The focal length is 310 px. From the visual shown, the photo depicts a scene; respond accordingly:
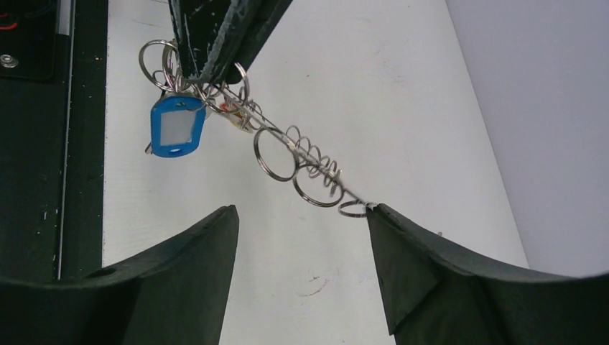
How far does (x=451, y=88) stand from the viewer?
0.655 meters

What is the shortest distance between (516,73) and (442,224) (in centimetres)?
35.2

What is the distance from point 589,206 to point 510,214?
124mm

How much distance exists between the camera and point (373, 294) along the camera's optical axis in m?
0.432

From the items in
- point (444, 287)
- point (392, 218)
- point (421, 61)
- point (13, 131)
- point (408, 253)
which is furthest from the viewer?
point (421, 61)

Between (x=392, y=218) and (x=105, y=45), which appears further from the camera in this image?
(x=105, y=45)

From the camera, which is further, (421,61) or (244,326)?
(421,61)

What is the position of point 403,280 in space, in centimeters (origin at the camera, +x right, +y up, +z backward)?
(3.3, -3.5, -10.3)

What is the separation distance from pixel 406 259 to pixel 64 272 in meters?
0.337

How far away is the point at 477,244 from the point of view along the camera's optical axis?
55.0cm

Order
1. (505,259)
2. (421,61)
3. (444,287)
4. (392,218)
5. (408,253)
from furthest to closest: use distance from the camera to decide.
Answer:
(421,61) → (505,259) → (392,218) → (408,253) → (444,287)

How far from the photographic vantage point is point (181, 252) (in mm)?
90

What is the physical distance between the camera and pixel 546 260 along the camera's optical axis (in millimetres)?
568

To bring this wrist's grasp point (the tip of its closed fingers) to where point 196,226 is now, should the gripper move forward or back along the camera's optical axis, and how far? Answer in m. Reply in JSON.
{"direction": "back", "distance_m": 0.034}

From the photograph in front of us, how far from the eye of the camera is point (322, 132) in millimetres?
475

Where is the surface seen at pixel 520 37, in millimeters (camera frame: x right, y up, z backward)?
(425, 271, -605)

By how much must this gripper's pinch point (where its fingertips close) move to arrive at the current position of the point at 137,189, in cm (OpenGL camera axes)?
(-18.4, 0.2, -19.2)

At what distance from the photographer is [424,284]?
3.36 inches

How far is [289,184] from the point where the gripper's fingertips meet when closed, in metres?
0.276

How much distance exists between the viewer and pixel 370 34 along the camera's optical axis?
59.1cm

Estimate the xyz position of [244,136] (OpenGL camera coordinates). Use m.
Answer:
(-0.081, 0.052, -0.416)

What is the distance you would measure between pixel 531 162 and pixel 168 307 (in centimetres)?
69.6

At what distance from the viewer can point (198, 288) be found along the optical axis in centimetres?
10.0

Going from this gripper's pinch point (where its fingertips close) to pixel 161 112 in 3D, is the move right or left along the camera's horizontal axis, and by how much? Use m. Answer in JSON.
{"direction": "left", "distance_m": 0.057}

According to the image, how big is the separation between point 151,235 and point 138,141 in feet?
0.358

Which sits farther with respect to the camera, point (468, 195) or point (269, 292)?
point (468, 195)

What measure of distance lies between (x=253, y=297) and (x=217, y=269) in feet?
0.868
